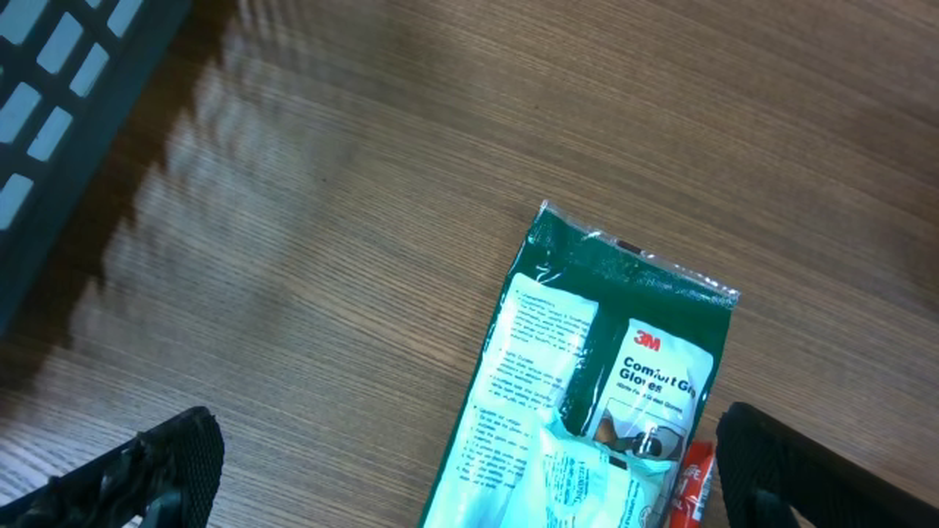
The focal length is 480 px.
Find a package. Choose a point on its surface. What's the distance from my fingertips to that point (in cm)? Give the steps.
Where the fingertips would meet: at (466, 434), depth: about 9.5 cm
Package: at (608, 335), depth: about 27.0 cm
Forward = object depth - fingertip depth = 27.0 - 9.5 = 17.5 cm
Right of the fingertips: about 7.9 cm
Down from the fingertips: about 0.6 cm
Total distance = sqrt(forward^2 + right^2 + down^2) = sqrt(17.5^2 + 7.9^2 + 0.6^2) = 19.2 cm
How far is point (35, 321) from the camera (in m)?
0.259
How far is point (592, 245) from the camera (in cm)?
28.4
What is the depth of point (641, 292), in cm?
28.0
